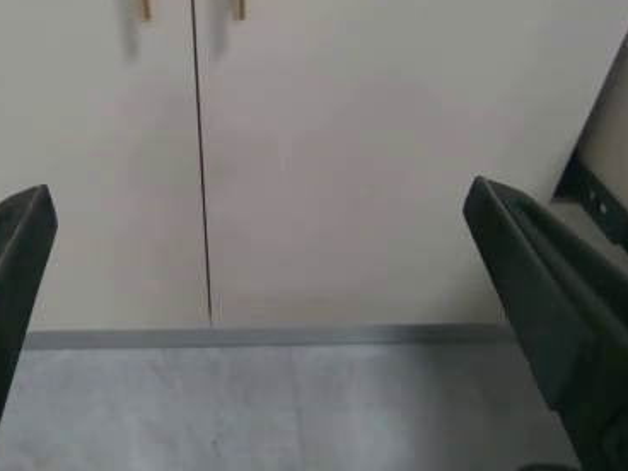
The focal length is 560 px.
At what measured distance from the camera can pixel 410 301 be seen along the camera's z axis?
77.0 cm

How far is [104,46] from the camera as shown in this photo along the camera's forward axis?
0.480 meters

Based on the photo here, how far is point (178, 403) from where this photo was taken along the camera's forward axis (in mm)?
781

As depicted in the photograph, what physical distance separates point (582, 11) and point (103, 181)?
1.603 ft

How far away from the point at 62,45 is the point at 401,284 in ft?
1.626

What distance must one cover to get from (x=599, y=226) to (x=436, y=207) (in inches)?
6.38

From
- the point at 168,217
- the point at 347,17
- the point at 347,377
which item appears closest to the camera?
the point at 347,17

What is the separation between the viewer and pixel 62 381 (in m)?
0.779

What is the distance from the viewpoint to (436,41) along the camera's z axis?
53.0 cm

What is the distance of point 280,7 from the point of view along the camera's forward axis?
0.484 metres

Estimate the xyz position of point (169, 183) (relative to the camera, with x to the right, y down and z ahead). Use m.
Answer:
(-0.159, -0.056, 0.591)

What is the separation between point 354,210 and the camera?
0.653m

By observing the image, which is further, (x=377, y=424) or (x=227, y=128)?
(x=377, y=424)

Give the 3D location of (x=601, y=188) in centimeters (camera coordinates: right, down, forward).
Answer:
(29.0, -4.8, 62.4)

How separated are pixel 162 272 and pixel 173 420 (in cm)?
22.9

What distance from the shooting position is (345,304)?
76.1 centimetres

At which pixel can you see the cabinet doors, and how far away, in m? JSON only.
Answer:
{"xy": [362, 115], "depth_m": 0.570}

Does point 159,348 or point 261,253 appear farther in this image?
point 159,348
